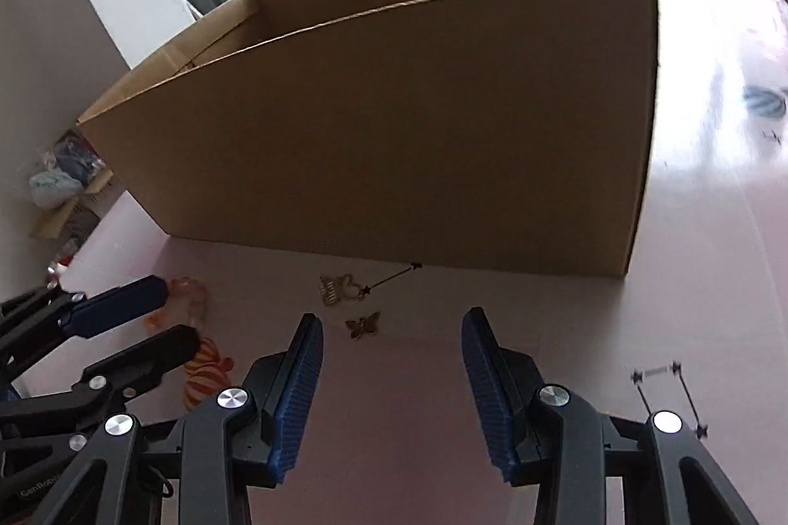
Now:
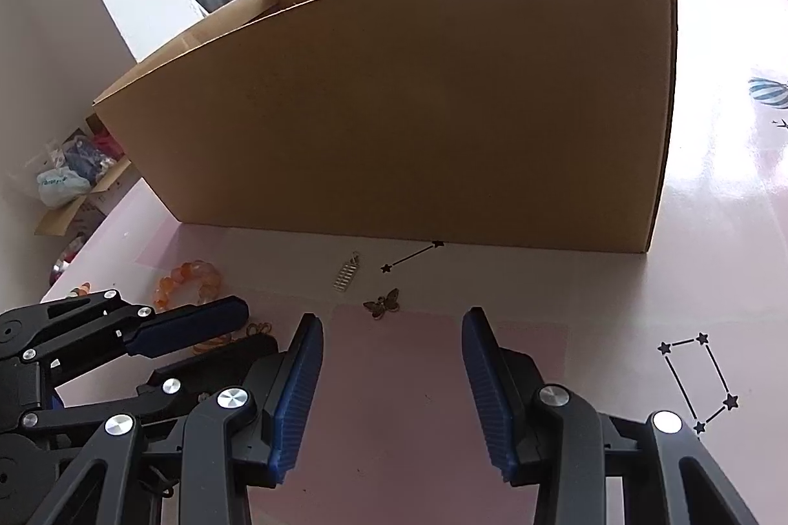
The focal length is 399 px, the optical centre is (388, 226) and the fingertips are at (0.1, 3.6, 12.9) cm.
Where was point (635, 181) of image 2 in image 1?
[612, 212]
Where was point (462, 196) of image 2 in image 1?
[440, 224]
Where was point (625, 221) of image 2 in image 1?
[603, 247]
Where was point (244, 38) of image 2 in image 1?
[229, 63]
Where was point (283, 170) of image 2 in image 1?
[266, 194]
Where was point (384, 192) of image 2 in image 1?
[364, 218]
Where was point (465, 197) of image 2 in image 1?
[442, 225]
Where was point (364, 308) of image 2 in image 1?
[346, 327]
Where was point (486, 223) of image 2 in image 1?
[464, 248]
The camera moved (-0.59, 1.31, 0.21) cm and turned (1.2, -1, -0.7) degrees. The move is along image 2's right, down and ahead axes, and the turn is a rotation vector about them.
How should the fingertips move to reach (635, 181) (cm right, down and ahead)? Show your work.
Match in image 1: (612, 212)
Lens distortion: too large to triangulate
Depth ≈ 11.0 cm
Right of the camera ≈ 7.9 cm
Down from the camera ≈ -1.4 cm
From the fingertips = (right, down, depth) − fingertips = (7.9, -1.4, 11.0) − (0.1, 3.6, 12.9) = (7.8, -5.0, -1.9) cm
Between the fingers? no
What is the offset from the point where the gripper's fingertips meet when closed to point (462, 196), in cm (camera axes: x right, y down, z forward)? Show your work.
Match in image 1: (440, 224)
Lens distortion: small
Without the rotation = (440, 224) rotated by (-1.2, 1, 0.7) degrees = (447, 233)
Shift in y = 233 − 196 = 37 px
Pixels from centre = 233 − 226 = 7 px
Depth = (focal length × move down − pixels from centre × move ahead) / shift = (399 × 1.31 − 7 × 0.21) / 37 = (522.69 − 1.47) / 37 = 521.22 / 37 = 14.1 cm
Right of the camera = (x − centre x) × depth / focal length = (462 − 388) × 14.1 / 399 = 2.6 cm
Down from the camera = (y − centre y) × depth / focal length = (196 − 226) × 14.1 / 399 = -1.1 cm
From the fingertips = (right, down, depth) − fingertips = (2.6, -1.1, 14.1) − (0.1, 3.6, 12.9) = (2.5, -4.7, 1.2) cm
Between the fingers? no
